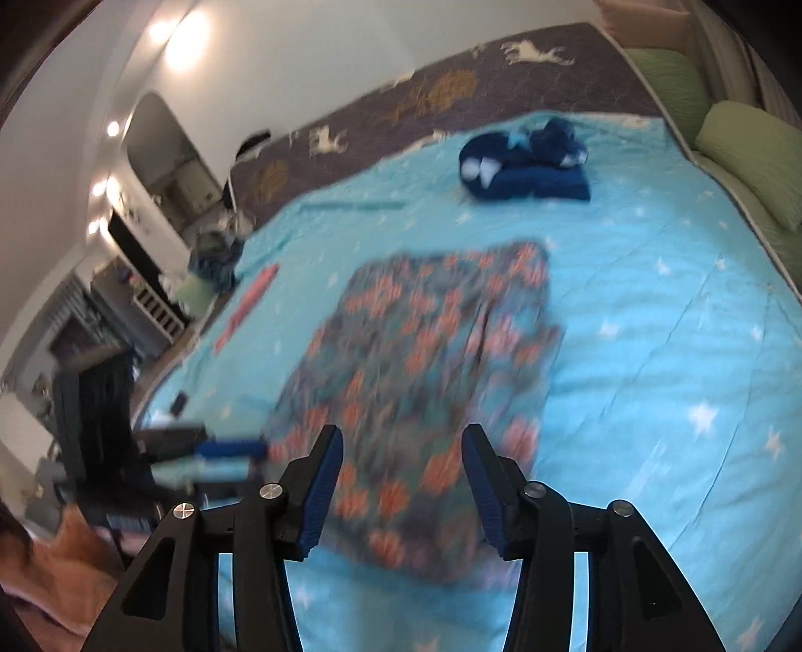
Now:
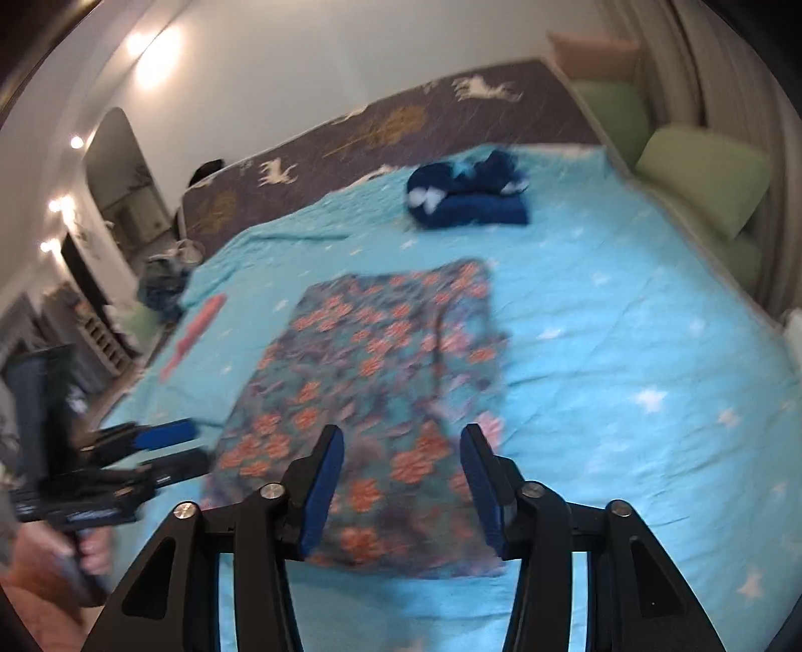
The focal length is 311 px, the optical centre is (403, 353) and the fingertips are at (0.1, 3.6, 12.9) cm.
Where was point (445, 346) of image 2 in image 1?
[491, 342]
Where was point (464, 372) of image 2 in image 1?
[505, 372]
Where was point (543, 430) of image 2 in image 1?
[588, 443]
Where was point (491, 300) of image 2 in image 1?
[547, 289]
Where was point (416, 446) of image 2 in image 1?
[449, 451]
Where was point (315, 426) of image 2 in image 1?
[357, 423]
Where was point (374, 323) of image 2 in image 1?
[425, 311]
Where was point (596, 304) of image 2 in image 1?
[657, 299]
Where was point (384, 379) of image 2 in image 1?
[427, 376]
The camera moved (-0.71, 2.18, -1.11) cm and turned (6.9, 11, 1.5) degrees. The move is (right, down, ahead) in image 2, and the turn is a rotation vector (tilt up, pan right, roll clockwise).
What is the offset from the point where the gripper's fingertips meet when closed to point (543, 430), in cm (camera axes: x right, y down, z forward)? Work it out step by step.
In image 1: (588, 443)
Lens distortion: too large to triangulate
Depth ≈ 17.3 cm
Right of the camera ≈ 8.6 cm
Down from the camera ≈ 4.7 cm
From the fingertips = (right, down, depth) - fingertips = (8.6, 4.7, 17.3) - (0.1, 3.6, 12.9) = (8.5, 1.1, 4.4) cm
Is that point where the fingertips would close? no
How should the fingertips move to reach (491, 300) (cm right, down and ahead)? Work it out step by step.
In image 1: (547, 289)
Lens distortion: too large to triangulate
Depth ≈ 28.1 cm
Right of the camera ≈ 8.2 cm
Down from the camera ≈ -5.0 cm
From the fingertips = (right, down, depth) - fingertips = (8.2, -5.0, 28.1) - (0.1, 3.6, 12.9) = (8.1, -8.6, 15.2) cm
Is that point where the fingertips would close? no
